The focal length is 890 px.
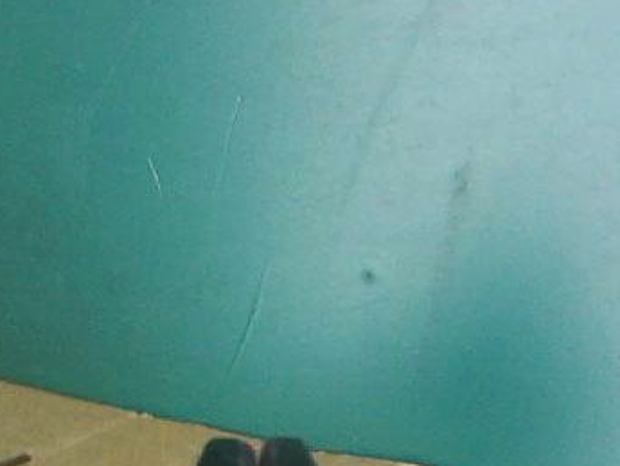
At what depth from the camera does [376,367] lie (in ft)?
0.866

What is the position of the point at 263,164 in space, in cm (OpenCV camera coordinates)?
(-1.4, -2.1, 27.2)

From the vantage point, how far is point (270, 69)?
271mm

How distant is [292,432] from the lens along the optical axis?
0.884 ft

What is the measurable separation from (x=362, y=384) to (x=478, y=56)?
0.328 ft

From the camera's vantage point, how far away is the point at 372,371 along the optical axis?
10.40 inches

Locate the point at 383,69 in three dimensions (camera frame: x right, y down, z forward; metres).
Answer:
(0.021, -0.047, 0.263)

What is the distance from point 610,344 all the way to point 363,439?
7.4cm

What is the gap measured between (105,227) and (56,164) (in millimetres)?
27

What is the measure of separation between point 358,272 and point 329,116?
4.7cm

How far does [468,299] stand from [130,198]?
0.110 metres

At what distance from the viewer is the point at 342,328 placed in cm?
26.6

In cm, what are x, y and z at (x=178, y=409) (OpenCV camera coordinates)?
(-4.2, 5.6, 27.8)

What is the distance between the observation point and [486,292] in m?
0.256

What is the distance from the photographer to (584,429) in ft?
0.821

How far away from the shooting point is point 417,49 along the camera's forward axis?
0.856ft

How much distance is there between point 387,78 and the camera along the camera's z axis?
0.263 m

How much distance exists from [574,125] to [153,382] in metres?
0.147
